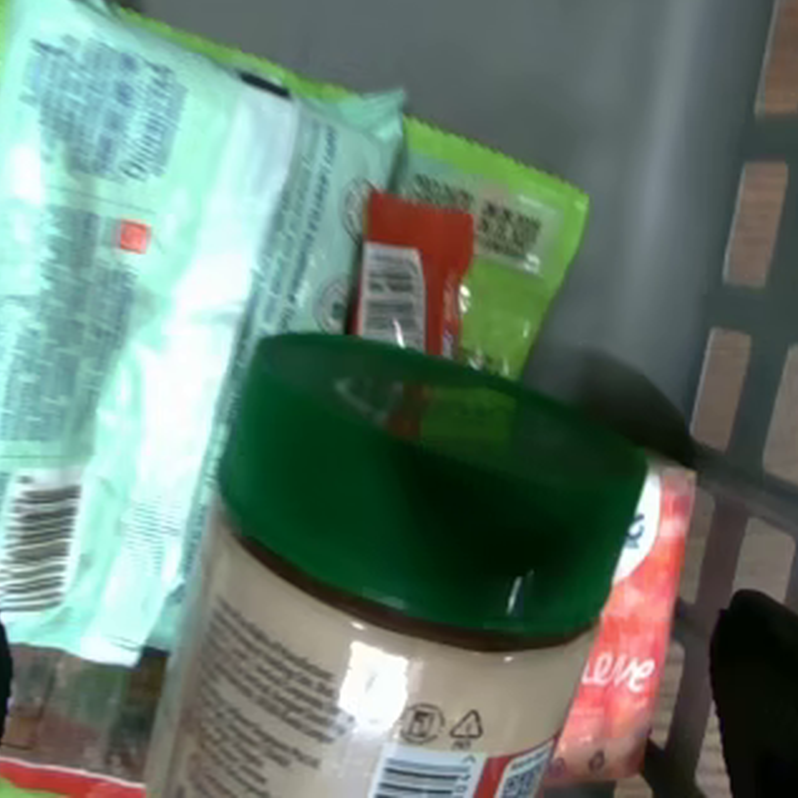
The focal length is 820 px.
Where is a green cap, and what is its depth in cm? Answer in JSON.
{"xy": [421, 482], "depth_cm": 10.7}
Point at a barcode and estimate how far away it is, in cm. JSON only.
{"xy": [393, 270], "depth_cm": 16.8}
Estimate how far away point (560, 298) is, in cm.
19.5
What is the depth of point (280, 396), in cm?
11.7
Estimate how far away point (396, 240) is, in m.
0.169
